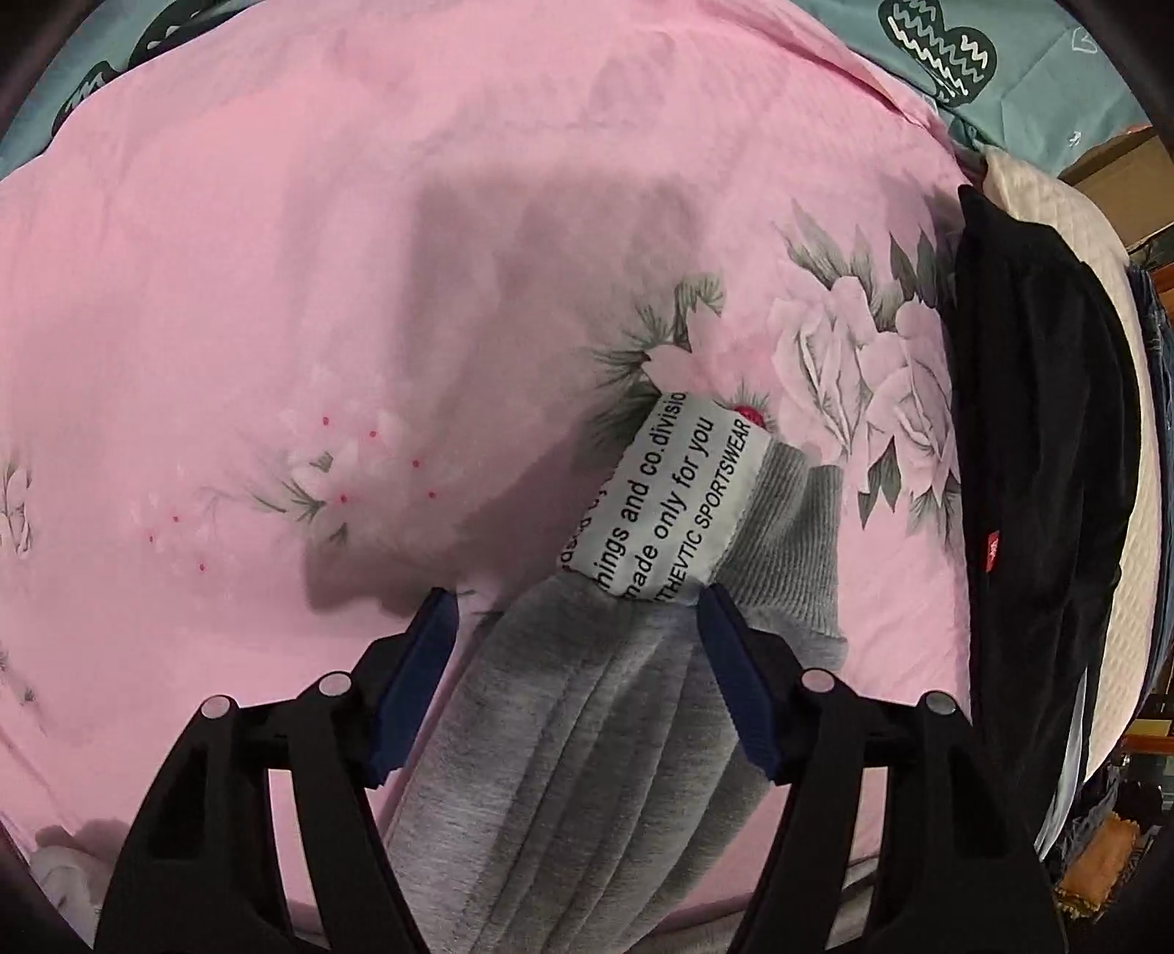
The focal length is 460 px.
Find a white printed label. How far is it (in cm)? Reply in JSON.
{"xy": [658, 528], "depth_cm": 11.5}
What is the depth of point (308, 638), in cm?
10.7
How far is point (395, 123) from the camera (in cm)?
10.7
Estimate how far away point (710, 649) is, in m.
0.105
